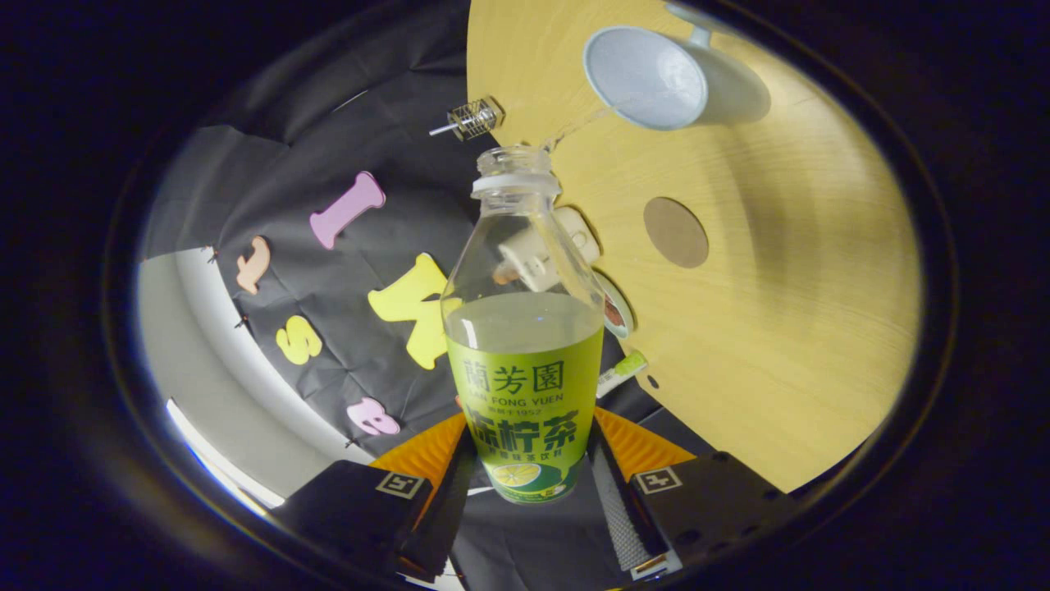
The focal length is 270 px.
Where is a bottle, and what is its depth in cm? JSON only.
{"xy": [522, 298], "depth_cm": 8.0}
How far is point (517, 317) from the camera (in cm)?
7.9
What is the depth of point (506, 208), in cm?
8.9
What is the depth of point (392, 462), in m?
0.073
